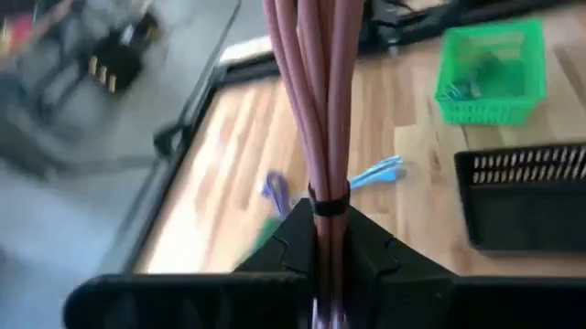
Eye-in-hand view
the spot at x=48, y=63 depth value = 280.0 centimeters.
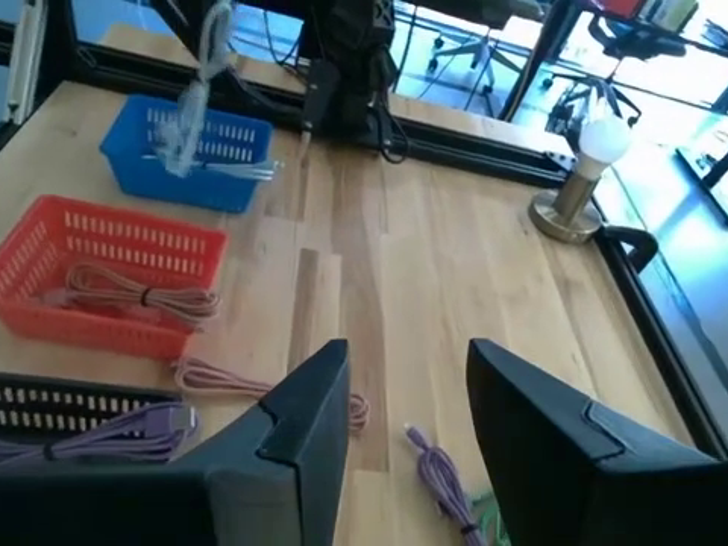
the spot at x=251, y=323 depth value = 44.3 centimeters.
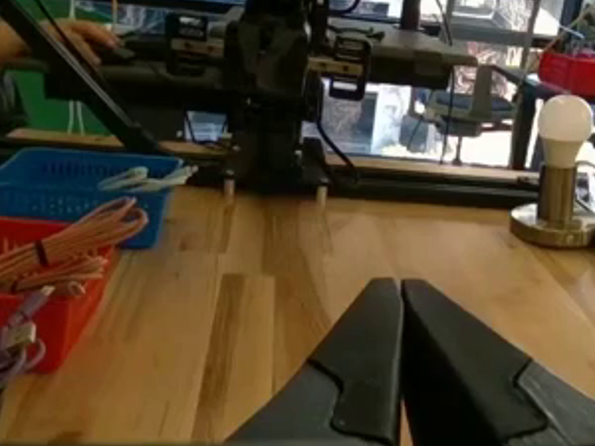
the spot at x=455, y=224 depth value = 71.6 centimeters.
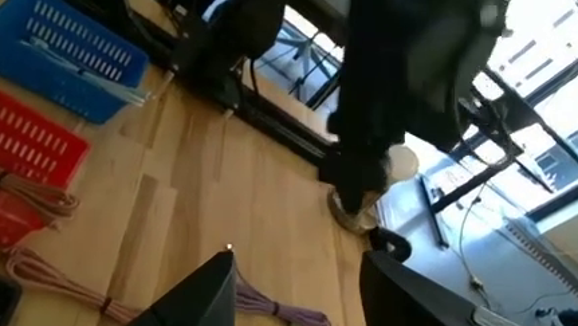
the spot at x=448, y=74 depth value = 29.0 centimeters.
